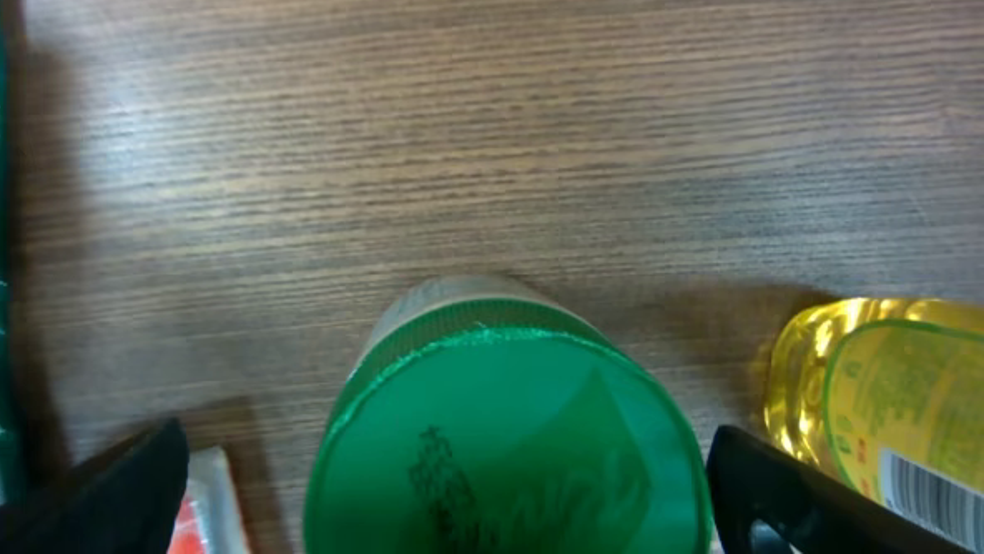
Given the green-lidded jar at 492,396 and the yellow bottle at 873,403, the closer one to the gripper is the green-lidded jar.
